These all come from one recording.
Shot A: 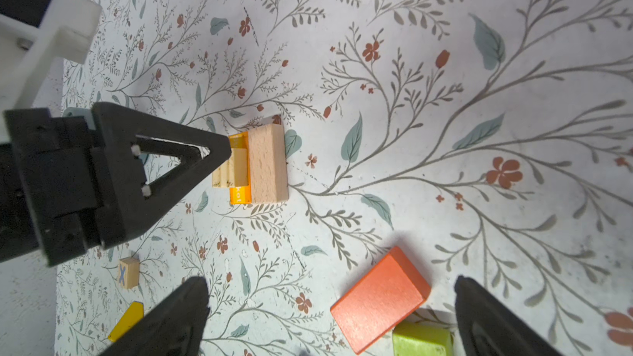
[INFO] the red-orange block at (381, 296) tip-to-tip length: 6.3 cm
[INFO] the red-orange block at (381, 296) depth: 15.4 cm
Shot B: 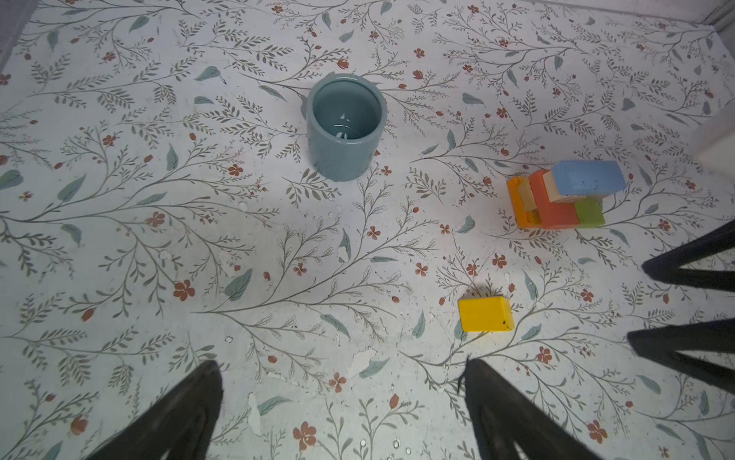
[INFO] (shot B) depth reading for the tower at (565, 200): 26.6 cm
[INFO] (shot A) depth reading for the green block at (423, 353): 14.1 cm
